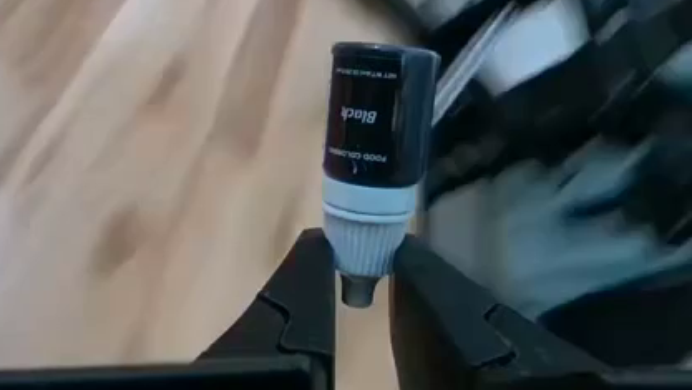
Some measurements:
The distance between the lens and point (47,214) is eleven inches.
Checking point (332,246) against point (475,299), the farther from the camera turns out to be point (332,246).
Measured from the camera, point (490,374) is two inches away.
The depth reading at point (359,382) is sixteen inches.
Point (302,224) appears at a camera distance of seventeen inches.
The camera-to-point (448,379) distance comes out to three inches.
